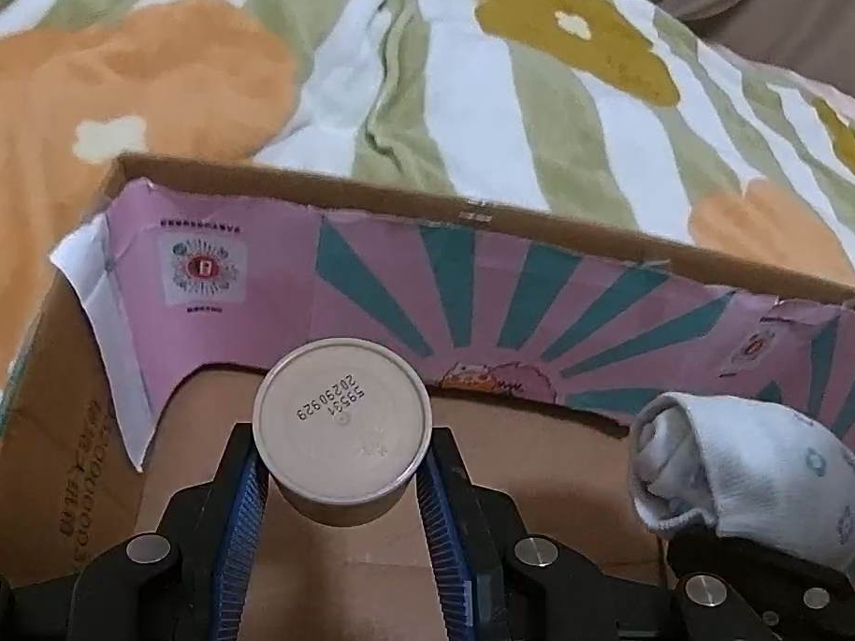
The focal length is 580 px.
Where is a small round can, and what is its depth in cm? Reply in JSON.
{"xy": [340, 411], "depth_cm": 10.7}
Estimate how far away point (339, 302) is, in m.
0.194
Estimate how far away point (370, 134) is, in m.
0.376
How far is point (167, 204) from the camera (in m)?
0.169
